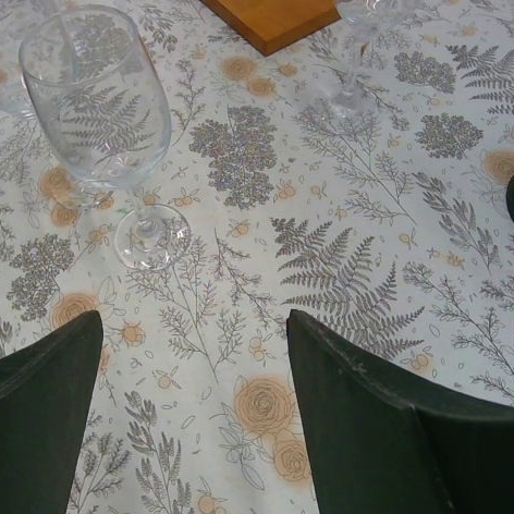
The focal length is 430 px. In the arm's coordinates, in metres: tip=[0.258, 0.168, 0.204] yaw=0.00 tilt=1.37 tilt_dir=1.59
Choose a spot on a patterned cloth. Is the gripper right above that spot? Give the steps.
Patterned cloth: pixel (379, 231)
Spot straight below the gripper: (215, 415)
Gap right in the image ≈ 0.147 m
Gap up in the image ≈ 0.152 m
Image right, in the arm's axes = (cos(yaw), sin(yaw)) = (cos(0.00), sin(0.00)) = (1.000, 0.000)
Image up, in the arm's axes = (-sin(yaw), cos(yaw)) = (0.000, 1.000)
Move = gap right * image right + gap up * image up = 0.147 * (1.000, 0.000) + 0.152 * (0.000, 1.000) = (0.147, 0.152) m
Target = tip + move = (0.258, 0.168) + (0.147, 0.152) = (0.405, 0.320) m
Length of the move = sqrt(0.147^2 + 0.152^2) = 0.211 m
Lined up (within 0.02 m)? 0.211 >= 0.02, so no
